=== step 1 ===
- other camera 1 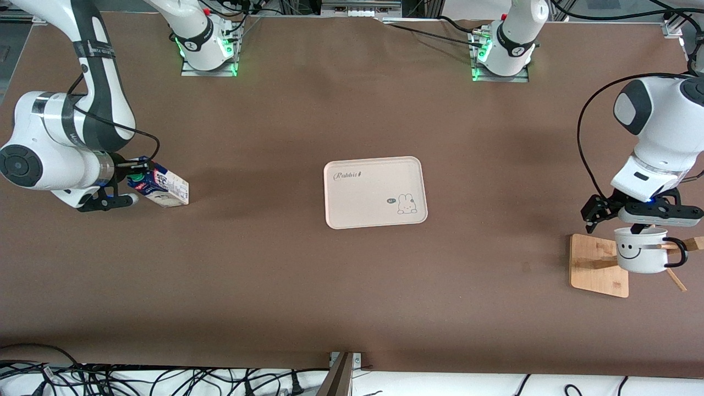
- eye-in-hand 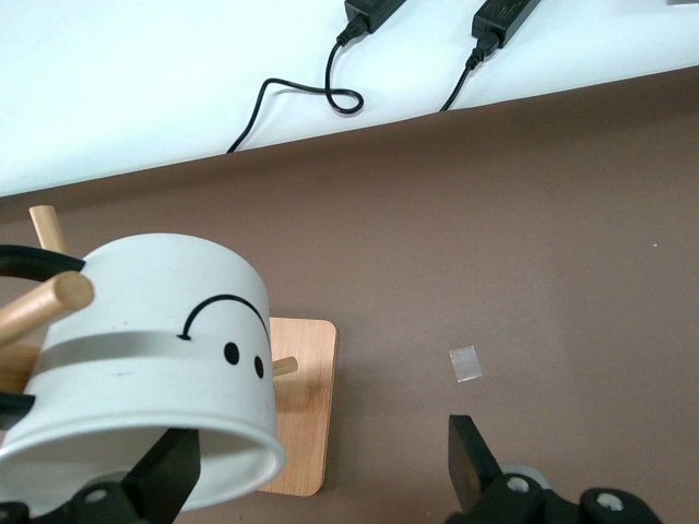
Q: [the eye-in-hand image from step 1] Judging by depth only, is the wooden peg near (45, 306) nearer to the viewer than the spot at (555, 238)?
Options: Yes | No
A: Yes
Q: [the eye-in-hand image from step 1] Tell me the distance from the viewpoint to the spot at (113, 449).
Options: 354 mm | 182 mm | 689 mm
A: 182 mm
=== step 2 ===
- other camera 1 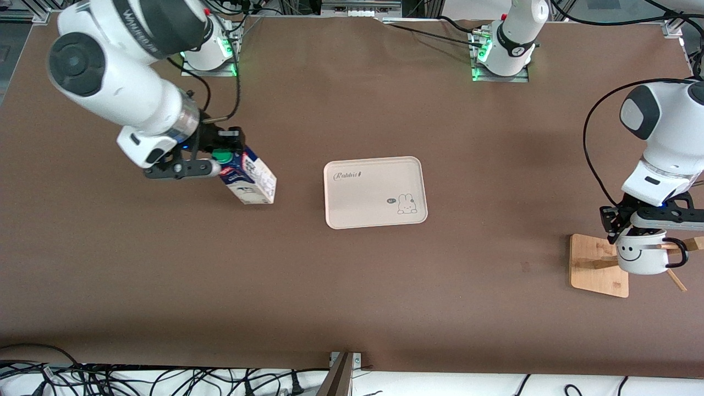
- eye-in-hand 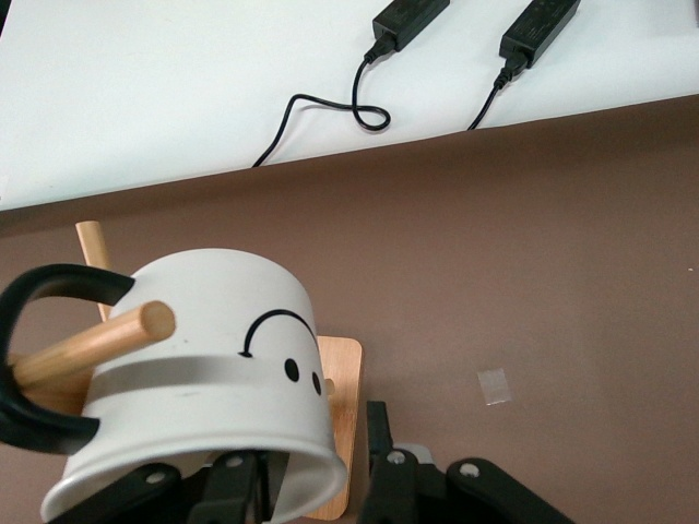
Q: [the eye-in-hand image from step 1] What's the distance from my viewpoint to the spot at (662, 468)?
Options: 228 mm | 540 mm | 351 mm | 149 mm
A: 351 mm
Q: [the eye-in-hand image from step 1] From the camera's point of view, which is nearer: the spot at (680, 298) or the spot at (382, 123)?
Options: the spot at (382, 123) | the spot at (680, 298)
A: the spot at (680, 298)
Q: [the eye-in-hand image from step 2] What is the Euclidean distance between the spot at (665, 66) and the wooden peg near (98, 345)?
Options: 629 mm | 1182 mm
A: 629 mm
